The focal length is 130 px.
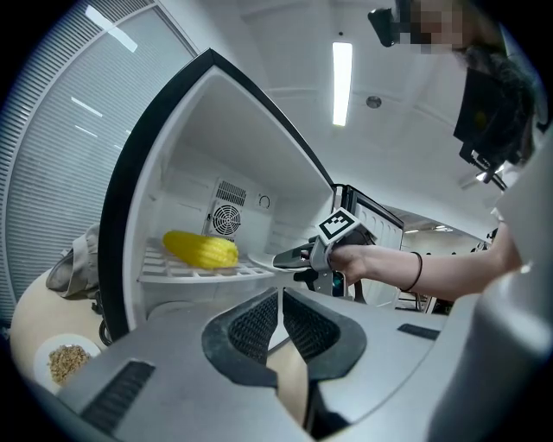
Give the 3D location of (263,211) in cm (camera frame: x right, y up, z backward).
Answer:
(-5.1, 3.4, -44.4)

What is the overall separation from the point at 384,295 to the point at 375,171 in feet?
9.196

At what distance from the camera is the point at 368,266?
0.545 feet

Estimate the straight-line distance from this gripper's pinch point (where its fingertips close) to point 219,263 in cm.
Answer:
11.3

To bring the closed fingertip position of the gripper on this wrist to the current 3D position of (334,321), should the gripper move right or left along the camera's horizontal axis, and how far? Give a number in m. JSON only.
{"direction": "right", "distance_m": 0.022}

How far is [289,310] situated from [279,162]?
262 mm

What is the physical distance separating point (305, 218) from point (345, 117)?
6.840 feet

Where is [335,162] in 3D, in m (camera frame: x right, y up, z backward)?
(1.283, 1.316, -2.612)

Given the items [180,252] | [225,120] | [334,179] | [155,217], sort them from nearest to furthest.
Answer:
[225,120], [180,252], [155,217], [334,179]

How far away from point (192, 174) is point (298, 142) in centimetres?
24.5

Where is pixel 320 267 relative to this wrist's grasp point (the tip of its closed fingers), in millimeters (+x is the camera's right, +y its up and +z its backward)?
(58, -17, -81)

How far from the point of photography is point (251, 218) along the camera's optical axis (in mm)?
411

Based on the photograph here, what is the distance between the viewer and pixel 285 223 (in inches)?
17.12

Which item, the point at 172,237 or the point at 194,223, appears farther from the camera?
the point at 194,223

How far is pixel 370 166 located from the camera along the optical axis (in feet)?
7.548

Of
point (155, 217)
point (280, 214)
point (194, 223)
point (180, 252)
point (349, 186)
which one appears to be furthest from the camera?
point (280, 214)

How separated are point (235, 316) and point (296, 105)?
3.036 meters

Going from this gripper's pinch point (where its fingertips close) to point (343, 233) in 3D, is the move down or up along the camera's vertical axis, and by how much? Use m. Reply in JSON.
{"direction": "up", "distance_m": 0.035}

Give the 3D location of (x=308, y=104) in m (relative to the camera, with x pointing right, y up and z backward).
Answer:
(0.567, 2.204, -1.931)

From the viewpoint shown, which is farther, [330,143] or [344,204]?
[330,143]

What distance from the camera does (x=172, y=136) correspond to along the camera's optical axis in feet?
0.293

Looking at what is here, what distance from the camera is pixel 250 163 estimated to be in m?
0.288

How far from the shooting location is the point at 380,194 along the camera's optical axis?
86.78 inches

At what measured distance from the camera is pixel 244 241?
402 mm

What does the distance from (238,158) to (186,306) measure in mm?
379

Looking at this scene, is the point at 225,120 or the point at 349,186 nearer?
the point at 225,120

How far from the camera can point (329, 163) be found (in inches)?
105.03
